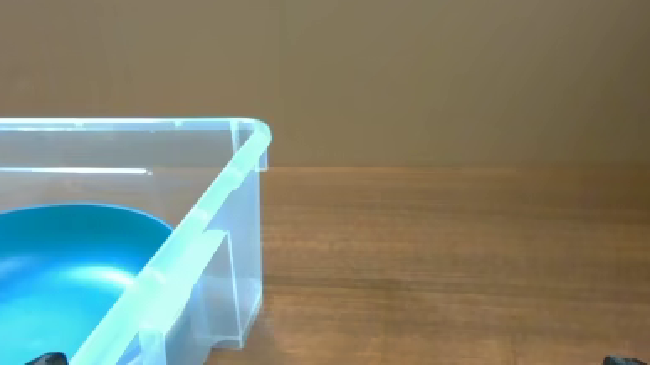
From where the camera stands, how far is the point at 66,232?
0.408 m

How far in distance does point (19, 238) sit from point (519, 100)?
484mm

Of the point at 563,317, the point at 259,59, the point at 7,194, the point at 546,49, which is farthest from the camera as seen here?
the point at 259,59

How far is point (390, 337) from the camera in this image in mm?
374

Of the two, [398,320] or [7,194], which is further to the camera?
[7,194]

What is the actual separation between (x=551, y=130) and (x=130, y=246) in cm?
44.7

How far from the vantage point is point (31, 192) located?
440 millimetres

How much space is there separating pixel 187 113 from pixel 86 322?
0.318m

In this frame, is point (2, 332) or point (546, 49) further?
point (546, 49)

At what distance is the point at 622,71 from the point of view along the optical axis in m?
0.552

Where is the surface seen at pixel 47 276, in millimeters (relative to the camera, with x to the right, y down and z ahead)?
(-198, 67, 397)

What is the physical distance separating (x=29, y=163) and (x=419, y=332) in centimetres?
32.2

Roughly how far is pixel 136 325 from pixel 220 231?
9.7 cm

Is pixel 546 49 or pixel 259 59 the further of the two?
pixel 259 59

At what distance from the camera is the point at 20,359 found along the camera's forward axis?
1.125 ft

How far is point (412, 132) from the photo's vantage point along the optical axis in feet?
2.005

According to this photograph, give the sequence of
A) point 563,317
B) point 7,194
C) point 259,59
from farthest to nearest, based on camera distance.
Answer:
point 259,59
point 7,194
point 563,317

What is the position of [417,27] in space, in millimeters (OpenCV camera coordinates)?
(96, -160, 560)

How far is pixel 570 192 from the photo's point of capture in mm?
544

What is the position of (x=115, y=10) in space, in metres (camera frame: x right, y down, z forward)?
(-0.224, -0.184, 0.593)

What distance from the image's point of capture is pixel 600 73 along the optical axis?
0.556 metres

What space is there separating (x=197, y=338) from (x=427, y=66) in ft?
1.242

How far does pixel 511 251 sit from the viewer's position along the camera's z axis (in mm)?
457
